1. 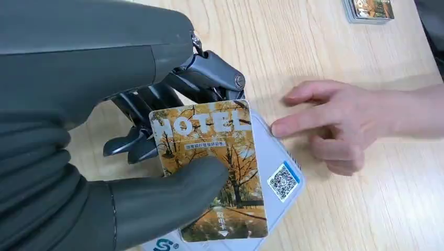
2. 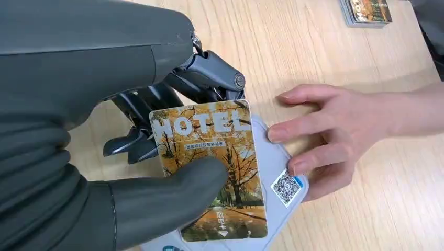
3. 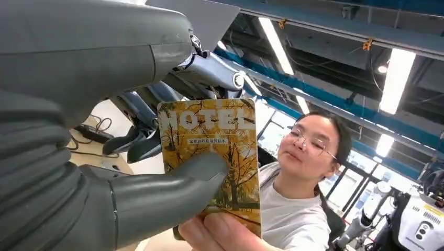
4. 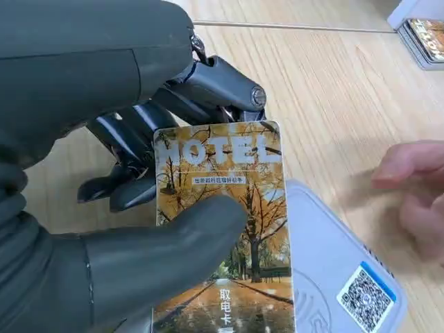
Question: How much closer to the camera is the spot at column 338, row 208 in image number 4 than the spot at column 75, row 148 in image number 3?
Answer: 43.8 centimeters

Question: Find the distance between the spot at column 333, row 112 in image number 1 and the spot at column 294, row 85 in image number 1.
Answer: 5.9 centimeters

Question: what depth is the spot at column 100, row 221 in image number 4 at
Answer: 15.2 centimeters

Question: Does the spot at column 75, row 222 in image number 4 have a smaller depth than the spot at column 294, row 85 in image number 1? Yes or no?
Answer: yes

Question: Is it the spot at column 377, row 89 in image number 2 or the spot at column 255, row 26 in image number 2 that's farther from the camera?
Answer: the spot at column 377, row 89 in image number 2

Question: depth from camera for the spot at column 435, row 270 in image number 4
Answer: 18.9 centimeters

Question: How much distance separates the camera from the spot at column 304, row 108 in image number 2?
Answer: 25.4 centimeters

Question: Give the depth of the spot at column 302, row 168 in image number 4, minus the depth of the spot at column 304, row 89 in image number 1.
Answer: -3.5 centimeters

